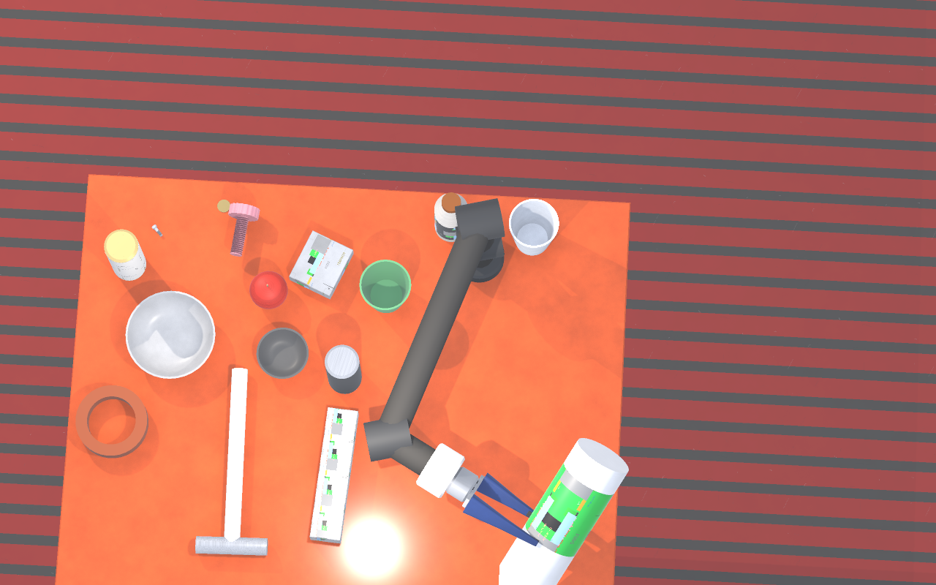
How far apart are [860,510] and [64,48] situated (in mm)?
1683

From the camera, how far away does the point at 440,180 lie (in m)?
5.74

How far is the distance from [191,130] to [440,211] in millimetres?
1036

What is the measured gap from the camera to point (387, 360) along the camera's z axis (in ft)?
16.16

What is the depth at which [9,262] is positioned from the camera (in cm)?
570.2

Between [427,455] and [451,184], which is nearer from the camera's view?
[427,455]

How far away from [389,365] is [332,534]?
0.29 m

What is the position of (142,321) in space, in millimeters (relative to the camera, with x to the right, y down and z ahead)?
(-511, 45, 4922)

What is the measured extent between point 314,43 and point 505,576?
1459 millimetres

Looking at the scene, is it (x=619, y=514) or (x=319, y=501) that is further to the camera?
(x=619, y=514)

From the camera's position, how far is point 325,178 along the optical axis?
5738 millimetres

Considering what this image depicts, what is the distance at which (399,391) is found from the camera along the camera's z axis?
4.69 m

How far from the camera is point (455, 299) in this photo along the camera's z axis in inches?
185.20

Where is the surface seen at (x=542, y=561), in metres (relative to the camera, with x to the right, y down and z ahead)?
(0.111, 0.401, 4.658)

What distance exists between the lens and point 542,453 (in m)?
4.89

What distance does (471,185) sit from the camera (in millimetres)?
5736

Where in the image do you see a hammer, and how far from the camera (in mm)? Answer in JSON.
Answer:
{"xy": [234, 482], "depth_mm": 4857}
